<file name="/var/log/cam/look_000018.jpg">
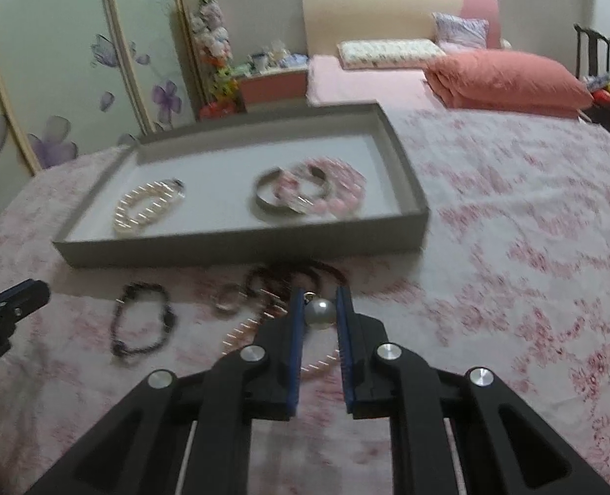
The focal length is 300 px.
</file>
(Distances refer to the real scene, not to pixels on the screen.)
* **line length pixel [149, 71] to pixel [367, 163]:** 68 inches
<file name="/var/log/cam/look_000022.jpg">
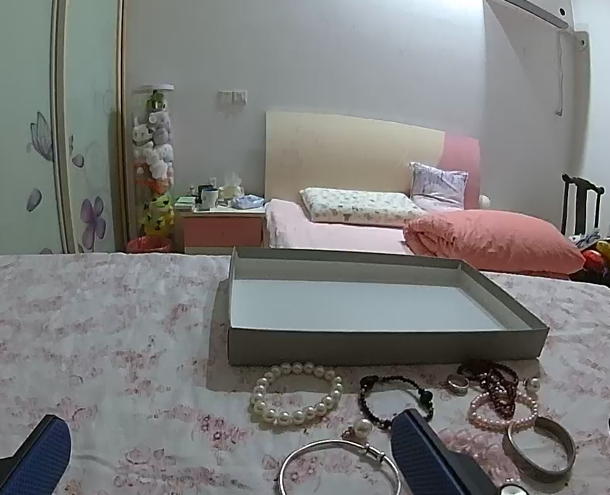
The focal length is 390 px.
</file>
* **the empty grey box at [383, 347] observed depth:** 12 inches
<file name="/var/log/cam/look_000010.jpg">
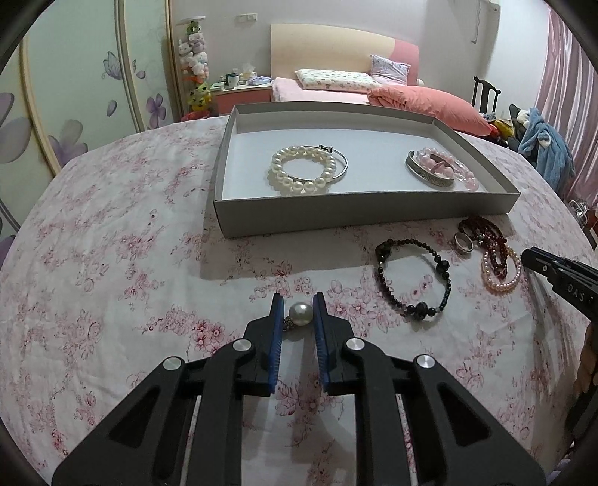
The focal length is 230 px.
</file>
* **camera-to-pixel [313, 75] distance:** 57 inches
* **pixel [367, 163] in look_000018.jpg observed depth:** 11 inches
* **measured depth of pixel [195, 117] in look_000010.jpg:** 62 inches
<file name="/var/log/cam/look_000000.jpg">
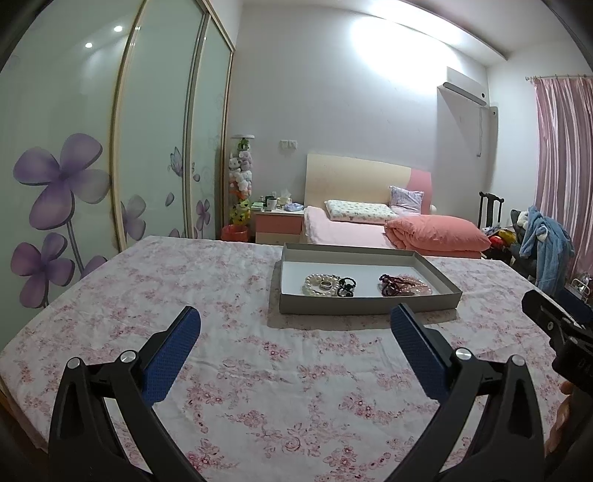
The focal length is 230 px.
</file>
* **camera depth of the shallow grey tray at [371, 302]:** 13 inches
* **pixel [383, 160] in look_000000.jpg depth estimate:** 91 inches
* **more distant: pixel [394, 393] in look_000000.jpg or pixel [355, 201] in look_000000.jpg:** pixel [355, 201] in look_000000.jpg
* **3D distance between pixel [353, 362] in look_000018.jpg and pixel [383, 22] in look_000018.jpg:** 89 inches
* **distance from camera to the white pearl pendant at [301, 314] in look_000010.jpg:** 5 inches
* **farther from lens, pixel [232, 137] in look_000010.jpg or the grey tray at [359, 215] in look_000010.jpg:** pixel [232, 137] in look_000010.jpg
